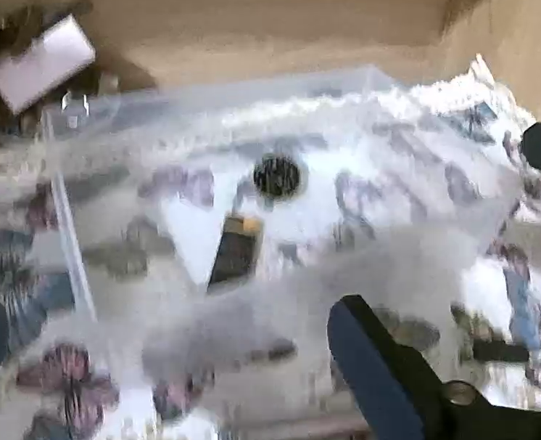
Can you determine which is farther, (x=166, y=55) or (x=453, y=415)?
(x=166, y=55)

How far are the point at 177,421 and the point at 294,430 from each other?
2.18 inches

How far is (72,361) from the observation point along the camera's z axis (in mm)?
201

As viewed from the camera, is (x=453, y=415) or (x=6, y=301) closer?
(x=453, y=415)

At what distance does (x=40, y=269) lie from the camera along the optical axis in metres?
0.235

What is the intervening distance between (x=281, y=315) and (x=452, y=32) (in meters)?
0.433

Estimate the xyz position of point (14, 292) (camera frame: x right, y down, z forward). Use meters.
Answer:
(-0.141, 0.044, 0.218)

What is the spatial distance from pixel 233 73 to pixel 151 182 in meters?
0.168

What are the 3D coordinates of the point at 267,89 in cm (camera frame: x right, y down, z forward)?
(0.0, -9.8, 32.8)

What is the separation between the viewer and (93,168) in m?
0.296

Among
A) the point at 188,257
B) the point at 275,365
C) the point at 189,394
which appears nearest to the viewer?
the point at 189,394

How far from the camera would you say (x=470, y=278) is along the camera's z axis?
0.294 metres

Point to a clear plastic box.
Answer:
(315,118)

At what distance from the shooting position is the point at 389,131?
0.352 m

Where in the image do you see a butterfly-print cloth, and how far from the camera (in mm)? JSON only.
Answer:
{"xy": [68, 409], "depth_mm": 184}

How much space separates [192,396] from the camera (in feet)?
0.668

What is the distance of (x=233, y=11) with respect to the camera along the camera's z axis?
377 millimetres

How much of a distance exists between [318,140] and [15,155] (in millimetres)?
247

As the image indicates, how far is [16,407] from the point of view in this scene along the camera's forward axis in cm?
17.6
